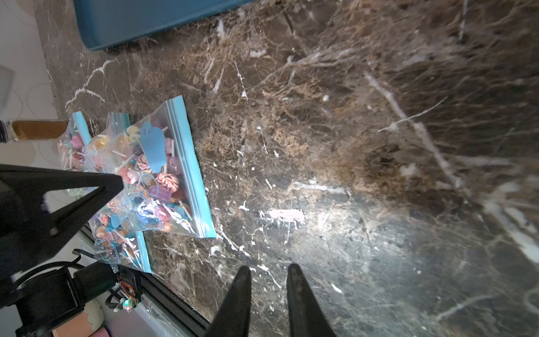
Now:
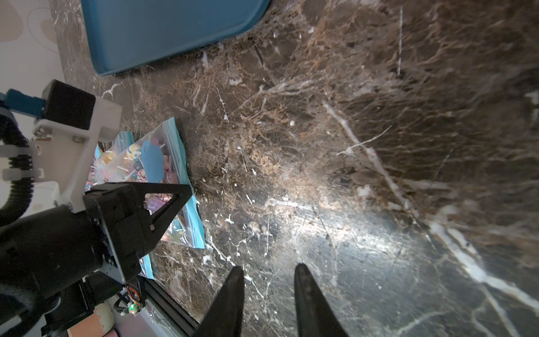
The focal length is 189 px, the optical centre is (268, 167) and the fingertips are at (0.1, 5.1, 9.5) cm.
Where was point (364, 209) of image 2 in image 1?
[406, 190]
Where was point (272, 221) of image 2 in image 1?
[296, 206]
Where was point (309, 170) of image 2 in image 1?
[343, 149]
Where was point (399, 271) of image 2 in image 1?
[443, 254]
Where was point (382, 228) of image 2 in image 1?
[426, 210]
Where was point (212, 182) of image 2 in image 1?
[224, 167]
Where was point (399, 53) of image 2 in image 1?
[462, 15]
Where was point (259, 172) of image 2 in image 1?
[282, 153]
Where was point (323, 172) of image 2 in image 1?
[361, 151]
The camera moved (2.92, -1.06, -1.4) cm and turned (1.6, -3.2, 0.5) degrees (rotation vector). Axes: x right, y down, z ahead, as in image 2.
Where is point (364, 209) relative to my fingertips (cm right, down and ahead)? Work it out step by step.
Match in image 1: (406, 190)
Lens distortion: small
Corrected for the turn = (406, 190) rotated by (-1.6, 3.2, -0.5) degrees = (424, 195)
Shift in x = 424 - 364 = 60 px
Pixels from centre = 424 - 268 = 156 px
Depth = (focal length × move right - pixels from centre × move ahead) / shift = (189 × 2.92 - 156 × (-1.4)) / 60 = (551.88 - (-218.4)) / 60 = 770.28 / 60 = 12.8 cm
Right of the camera = (x - centre x) × depth / focal length = (364 - 268) × 12.8 / 189 = 6.5 cm
Down from the camera = (y - centre y) × depth / focal length = (209 - 167) × 12.8 / 189 = 2.8 cm
From the fingertips = (right, down, depth) - fingertips = (6.5, 2.8, 12.8) - (0.1, 5.1, 9.5) = (6.4, -2.3, 3.3) cm
Between the fingers? no
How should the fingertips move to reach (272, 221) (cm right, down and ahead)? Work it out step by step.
Match in image 1: (296, 206)
Lens distortion: small
Corrected for the turn = (296, 206) rotated by (-1.6, 3.2, -0.5) degrees = (307, 212)
Shift in x = 307 - 272 = 35 px
Pixels from centre = 307 - 268 = 39 px
Depth = (focal length × move right - pixels from centre × move ahead) / shift = (189 × 2.92 - 39 × (-1.4)) / 35 = (551.88 - (-54.6)) / 35 = 606.48 / 35 = 17.3 cm
Right of the camera ≈ 0.4 cm
Down from the camera ≈ 4.6 cm
From the fingertips = (right, down, depth) - fingertips = (0.4, 4.6, 17.3) - (0.1, 5.1, 9.5) = (0.3, -0.5, 7.8) cm
Between the fingers? no
